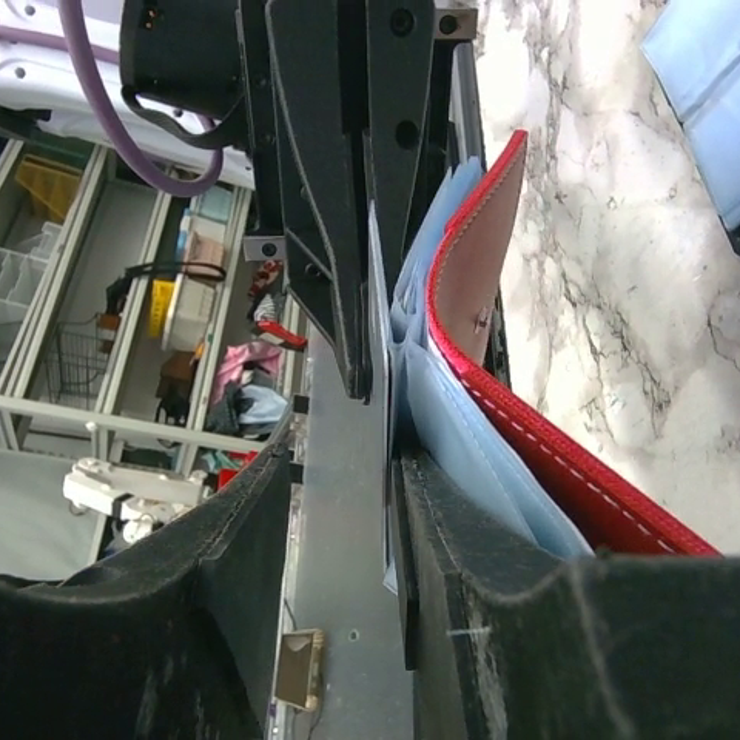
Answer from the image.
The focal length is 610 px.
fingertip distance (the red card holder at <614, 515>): 66mm.
